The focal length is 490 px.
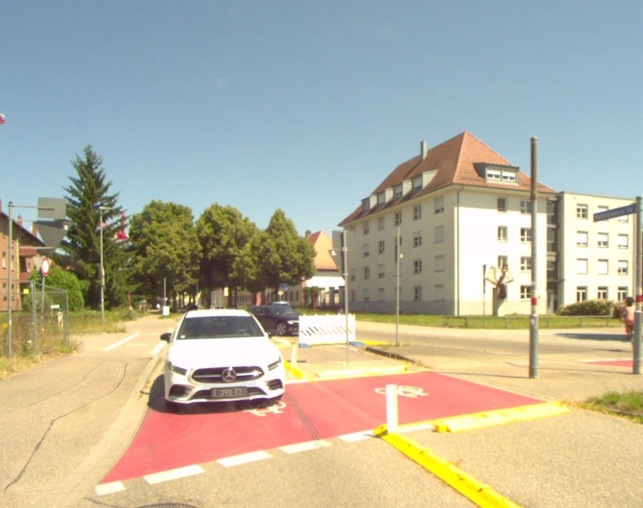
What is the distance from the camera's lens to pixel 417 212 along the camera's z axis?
166 ft

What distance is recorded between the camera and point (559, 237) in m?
49.3

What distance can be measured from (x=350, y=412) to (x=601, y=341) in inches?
657

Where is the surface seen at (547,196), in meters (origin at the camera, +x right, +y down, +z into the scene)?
(21.49, -5.24, 47.89)

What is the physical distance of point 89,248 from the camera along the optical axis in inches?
2025

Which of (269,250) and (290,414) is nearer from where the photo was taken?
(290,414)

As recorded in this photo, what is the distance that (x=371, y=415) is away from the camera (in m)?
6.90

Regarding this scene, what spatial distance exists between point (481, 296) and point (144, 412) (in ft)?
134

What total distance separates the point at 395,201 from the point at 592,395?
47211mm

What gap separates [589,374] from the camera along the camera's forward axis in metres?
10.8

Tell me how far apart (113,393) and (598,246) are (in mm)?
52373

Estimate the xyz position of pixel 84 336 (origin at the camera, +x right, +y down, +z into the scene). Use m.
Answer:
(-12.57, 4.41, 25.67)

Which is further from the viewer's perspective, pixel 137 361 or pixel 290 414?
pixel 137 361

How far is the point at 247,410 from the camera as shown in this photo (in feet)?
24.2

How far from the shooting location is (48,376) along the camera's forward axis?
33.6 ft

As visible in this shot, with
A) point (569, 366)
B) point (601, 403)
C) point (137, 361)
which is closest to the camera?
point (601, 403)

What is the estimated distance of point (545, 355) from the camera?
48.7 feet

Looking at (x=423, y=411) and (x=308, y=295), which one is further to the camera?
(x=308, y=295)

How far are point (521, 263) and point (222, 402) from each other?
44.5 m

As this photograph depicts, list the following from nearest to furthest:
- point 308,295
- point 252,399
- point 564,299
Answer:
point 252,399, point 564,299, point 308,295

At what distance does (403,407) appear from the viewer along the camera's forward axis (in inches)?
292

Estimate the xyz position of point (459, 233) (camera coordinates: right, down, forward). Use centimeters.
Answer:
(1222, -166, 4410)

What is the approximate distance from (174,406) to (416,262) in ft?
148
